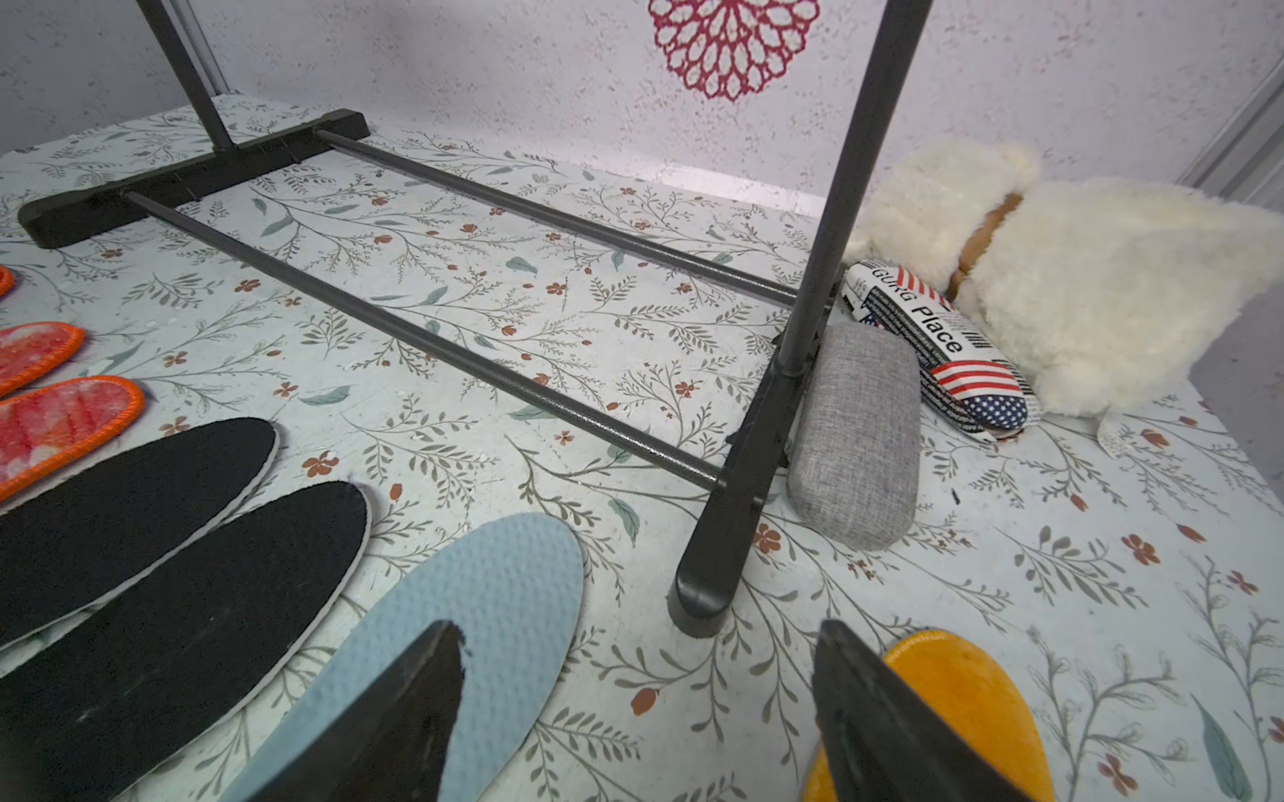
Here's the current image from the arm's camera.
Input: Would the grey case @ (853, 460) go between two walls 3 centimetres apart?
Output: No.
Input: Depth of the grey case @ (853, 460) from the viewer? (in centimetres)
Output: About 22.8 centimetres.
